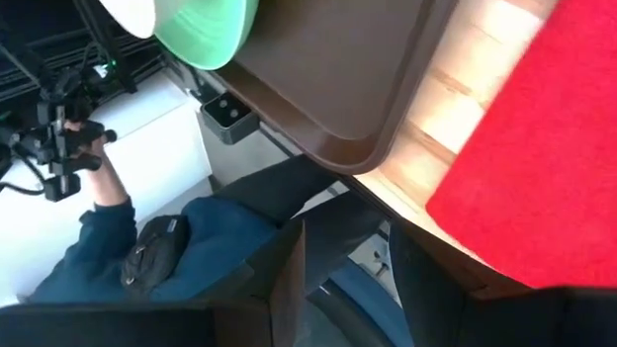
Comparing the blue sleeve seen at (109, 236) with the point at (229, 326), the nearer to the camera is the point at (229, 326).
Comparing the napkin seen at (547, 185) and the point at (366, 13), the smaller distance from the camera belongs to the napkin seen at (547, 185).
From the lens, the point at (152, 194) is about 350.0 cm away.
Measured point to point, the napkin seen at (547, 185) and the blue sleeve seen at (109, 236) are 82.5 cm apart.
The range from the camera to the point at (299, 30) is 24.1 cm.
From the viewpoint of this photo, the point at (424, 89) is 19.2 cm away.
